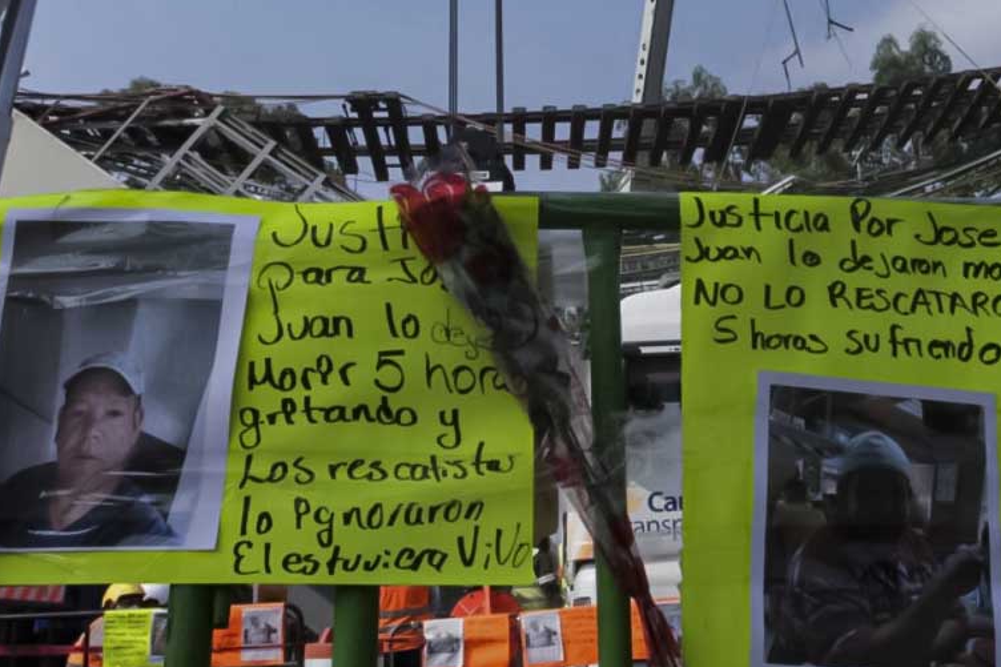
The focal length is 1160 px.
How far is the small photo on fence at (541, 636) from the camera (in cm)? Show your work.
Opposite edges: (539, 611), (545, 666)
True size ≈ 28.2 cm
Size in the image = sqrt((545 - 539)^2 + (666 - 611)^2) = 55 px
Distance = focal length * true size / size in the image = 1160 * 28.2 / 55 = 594.8 cm
